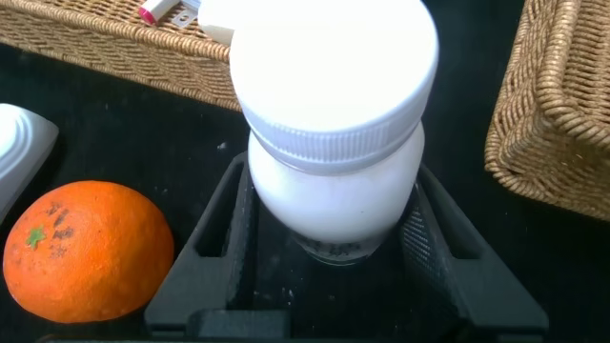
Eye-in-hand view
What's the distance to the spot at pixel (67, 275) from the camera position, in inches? The spot at pixel (67, 275) sits about 5.3 in away.
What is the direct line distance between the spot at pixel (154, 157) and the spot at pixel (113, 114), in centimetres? approx 6.2 cm
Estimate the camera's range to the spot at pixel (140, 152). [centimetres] Around 23.5 cm.
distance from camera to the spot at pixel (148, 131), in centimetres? Maybe 24.1 cm.
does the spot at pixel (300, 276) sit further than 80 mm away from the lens Yes.
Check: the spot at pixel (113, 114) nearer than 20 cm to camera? No.
